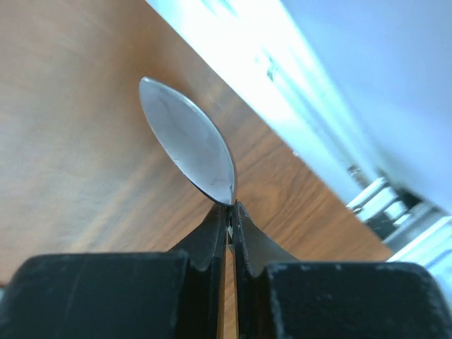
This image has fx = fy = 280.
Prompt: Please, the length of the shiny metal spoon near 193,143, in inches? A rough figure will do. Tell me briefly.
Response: Measured end to end, the shiny metal spoon near 193,143 is approximately 3 inches.

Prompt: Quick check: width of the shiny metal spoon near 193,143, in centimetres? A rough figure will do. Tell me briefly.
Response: The estimated width of the shiny metal spoon near 193,143 is 3 centimetres.

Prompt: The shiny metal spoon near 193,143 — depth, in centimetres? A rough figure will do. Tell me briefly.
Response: The camera is separated from the shiny metal spoon near 193,143 by 13 centimetres.

